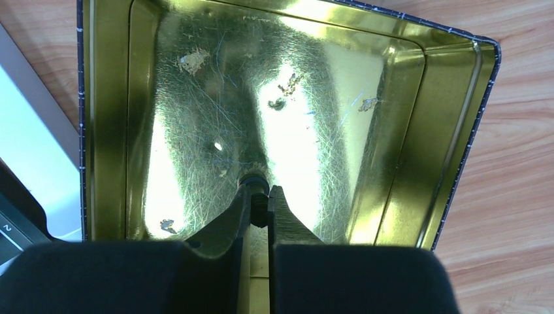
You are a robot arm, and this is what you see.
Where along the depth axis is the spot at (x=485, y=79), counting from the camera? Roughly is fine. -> 5 inches.
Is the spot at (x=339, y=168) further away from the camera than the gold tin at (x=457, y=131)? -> Yep.
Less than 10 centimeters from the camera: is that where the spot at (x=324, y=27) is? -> Nope.
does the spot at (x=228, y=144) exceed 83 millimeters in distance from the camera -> Yep.
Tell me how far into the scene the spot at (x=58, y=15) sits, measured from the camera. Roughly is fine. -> 6 inches.
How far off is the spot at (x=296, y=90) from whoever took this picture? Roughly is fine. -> 6 inches.
